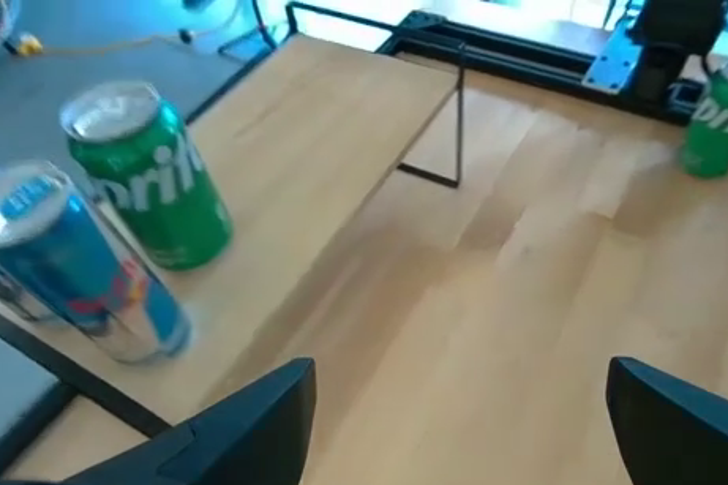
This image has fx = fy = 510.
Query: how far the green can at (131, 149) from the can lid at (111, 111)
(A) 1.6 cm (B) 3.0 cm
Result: B
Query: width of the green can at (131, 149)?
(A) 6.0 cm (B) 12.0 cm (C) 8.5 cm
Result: A
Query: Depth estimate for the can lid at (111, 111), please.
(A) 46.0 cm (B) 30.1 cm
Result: B
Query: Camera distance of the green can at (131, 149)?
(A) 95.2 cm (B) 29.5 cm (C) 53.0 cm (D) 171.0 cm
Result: B
